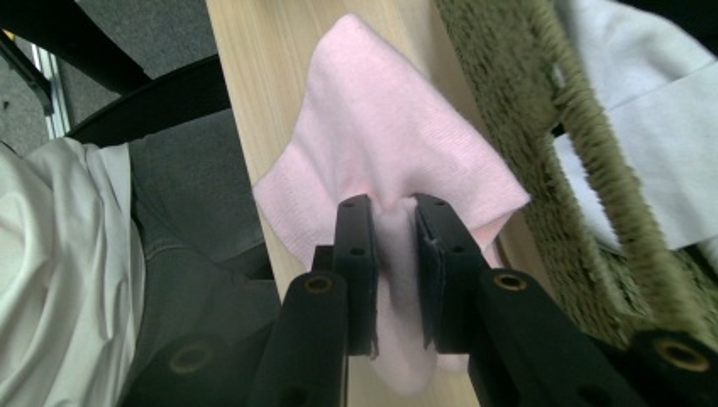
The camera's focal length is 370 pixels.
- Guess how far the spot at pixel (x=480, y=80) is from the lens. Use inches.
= 8.7
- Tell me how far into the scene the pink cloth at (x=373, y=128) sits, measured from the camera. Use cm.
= 9.7
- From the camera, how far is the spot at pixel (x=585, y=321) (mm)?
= 188
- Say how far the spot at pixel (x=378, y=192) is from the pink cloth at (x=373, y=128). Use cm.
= 1.7
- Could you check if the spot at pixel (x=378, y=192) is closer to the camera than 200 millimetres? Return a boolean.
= true
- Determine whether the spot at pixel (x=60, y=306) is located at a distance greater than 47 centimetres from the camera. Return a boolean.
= false
